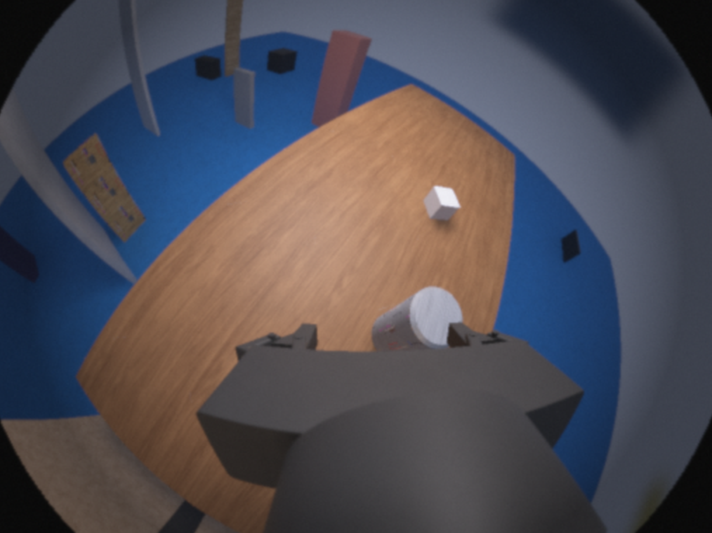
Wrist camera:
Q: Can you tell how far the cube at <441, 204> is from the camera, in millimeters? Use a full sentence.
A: The cube at <441, 204> has a depth from the camera of 413 mm.
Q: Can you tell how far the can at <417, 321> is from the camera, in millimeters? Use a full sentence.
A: The can at <417, 321> has a depth from the camera of 218 mm.
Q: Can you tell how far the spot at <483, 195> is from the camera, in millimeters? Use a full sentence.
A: The spot at <483, 195> has a depth from the camera of 554 mm.
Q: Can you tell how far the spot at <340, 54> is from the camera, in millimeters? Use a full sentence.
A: The spot at <340, 54> has a depth from the camera of 1243 mm.
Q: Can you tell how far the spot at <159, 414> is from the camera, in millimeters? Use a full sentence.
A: The spot at <159, 414> has a depth from the camera of 196 mm.
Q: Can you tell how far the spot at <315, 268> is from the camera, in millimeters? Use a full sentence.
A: The spot at <315, 268> has a depth from the camera of 345 mm.
